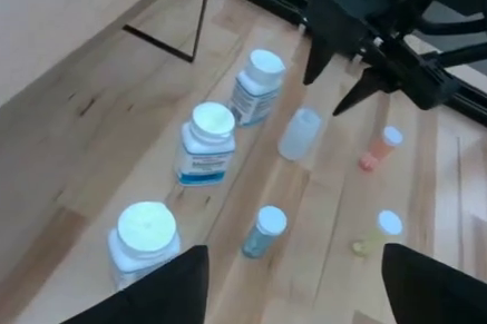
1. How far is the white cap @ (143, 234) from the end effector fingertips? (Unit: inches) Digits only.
6
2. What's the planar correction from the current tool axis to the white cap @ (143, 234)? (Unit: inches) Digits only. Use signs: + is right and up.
-4, -2
